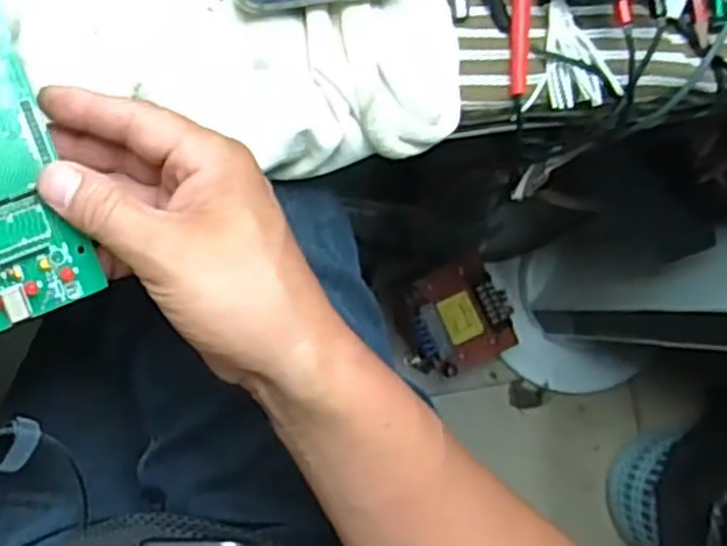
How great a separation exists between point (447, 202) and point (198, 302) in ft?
2.173

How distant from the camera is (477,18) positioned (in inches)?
16.80

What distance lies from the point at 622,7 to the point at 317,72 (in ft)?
0.511

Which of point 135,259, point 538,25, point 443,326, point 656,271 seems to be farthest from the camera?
point 443,326

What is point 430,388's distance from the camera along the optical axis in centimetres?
112.4

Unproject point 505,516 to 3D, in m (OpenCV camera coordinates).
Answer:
(0.056, 0.104, 0.362)

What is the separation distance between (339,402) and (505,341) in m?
0.731

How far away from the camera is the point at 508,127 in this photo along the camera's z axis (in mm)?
449

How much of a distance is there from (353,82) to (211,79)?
2.66 inches

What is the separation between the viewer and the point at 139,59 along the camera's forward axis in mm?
362

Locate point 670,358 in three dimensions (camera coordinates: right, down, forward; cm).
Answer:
(37.1, 10.8, 112.9)

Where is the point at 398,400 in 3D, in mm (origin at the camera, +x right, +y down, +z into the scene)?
(11, 51, 326)

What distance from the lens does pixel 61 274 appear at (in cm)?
30.8

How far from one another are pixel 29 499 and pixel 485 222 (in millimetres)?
642

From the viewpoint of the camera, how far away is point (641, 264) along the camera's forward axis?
0.906 metres

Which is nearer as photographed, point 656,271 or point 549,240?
point 656,271

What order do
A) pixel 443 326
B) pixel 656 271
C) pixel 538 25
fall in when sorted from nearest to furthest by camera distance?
pixel 538 25 → pixel 656 271 → pixel 443 326

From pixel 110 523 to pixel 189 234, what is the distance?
216mm

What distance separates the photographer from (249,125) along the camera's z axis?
378 millimetres

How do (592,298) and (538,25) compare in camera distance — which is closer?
(538,25)

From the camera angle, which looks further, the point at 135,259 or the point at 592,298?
the point at 592,298

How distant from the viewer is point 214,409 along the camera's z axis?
1.467 feet

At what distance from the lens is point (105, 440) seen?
18.23 inches
